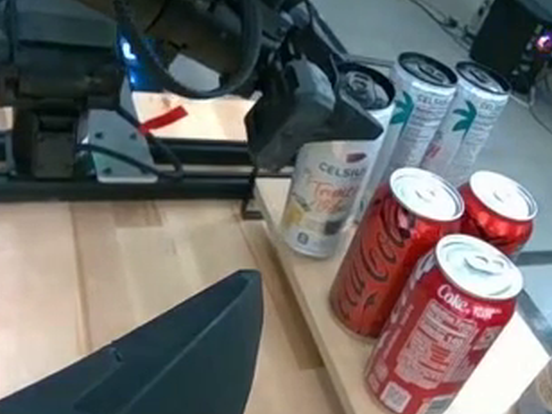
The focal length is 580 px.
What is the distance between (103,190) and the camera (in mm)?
544

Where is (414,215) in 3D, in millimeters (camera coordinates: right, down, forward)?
(89, 6, 364)

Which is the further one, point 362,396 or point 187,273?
point 187,273

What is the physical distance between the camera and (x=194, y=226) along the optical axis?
1.827ft

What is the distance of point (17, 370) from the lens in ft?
1.353

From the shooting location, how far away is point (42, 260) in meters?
0.486

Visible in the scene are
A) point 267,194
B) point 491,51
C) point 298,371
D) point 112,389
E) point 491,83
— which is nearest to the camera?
point 112,389

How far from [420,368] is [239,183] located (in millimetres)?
291

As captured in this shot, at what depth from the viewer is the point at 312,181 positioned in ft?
1.451

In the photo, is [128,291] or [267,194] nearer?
[128,291]

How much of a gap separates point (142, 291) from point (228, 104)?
319 mm

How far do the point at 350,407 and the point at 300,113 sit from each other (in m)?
0.211

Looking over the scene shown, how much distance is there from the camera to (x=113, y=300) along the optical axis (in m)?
0.471

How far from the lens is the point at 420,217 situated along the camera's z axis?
363 millimetres

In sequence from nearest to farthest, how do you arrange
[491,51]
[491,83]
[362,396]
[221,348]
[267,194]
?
[221,348]
[362,396]
[491,83]
[267,194]
[491,51]

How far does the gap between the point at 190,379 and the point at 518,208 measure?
1.218 ft

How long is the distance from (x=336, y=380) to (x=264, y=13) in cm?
25.0

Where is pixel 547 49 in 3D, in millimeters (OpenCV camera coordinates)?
(1579, -925, 3165)

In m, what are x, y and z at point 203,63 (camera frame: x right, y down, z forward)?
(-0.039, -0.082, 0.343)

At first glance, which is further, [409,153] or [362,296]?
[409,153]

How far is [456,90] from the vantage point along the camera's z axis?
478 mm

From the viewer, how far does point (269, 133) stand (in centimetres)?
30.7
